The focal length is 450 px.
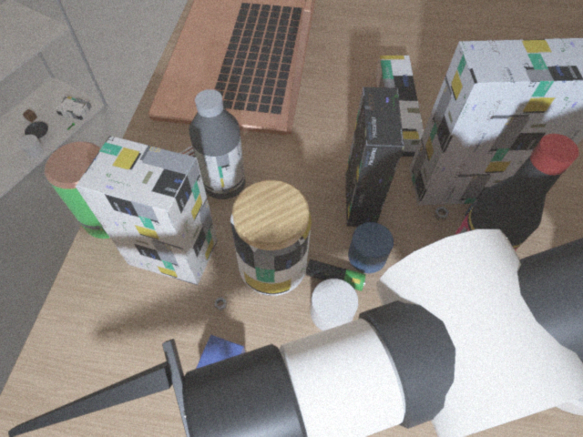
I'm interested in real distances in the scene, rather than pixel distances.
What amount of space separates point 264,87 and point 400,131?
31.0cm

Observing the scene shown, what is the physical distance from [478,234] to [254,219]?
0.714 ft

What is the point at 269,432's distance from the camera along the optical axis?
0.837 ft

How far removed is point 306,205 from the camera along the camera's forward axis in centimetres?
46.0

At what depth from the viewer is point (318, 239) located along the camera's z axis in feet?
1.931

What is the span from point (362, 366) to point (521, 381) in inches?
3.41

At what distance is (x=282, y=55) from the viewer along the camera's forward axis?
75.2cm

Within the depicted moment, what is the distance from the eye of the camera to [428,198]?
0.604m

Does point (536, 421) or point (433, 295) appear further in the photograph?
point (536, 421)

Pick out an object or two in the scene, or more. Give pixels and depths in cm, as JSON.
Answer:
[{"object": "jar", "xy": [271, 236], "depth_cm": 44.0}, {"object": "box", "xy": [509, 110], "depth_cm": 47.0}, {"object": "laptop", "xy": [239, 62], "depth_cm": 74.2}, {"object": "battery", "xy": [336, 273], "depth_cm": 54.2}]

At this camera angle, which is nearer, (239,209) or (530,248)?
(239,209)

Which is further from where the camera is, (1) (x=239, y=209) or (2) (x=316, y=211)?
(2) (x=316, y=211)

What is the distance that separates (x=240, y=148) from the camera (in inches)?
22.10

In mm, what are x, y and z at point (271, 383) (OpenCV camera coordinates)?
(-12, 97, 265)

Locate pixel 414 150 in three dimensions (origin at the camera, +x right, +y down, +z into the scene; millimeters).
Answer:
(173, -96, 649)

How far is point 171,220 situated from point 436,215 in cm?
35.5

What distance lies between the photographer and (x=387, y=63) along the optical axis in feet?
2.325

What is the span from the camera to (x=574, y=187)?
63.9 centimetres
